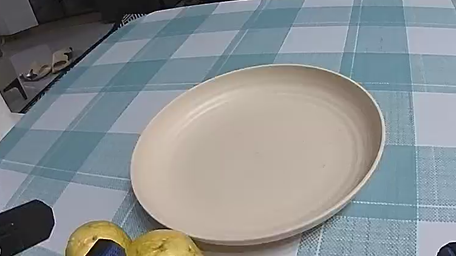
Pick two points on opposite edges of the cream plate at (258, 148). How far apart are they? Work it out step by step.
Actual span ≈ 19.2 cm
Edge pixels: (134, 193), (383, 116)
Span in pixels = √((383 − 134)² + (193 − 116)²) = 261 px
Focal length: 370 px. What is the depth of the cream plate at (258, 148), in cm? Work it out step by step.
Distance = focal length × actual span / span in pixels = 370 × 19.2 / 261 = 27.2 cm
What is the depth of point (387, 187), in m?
0.25
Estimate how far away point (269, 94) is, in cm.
34.9
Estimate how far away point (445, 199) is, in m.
0.24
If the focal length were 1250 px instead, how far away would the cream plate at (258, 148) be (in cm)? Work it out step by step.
Distance = focal length × actual span / span in pixels = 1250 × 19.2 / 261 = 92.0 cm
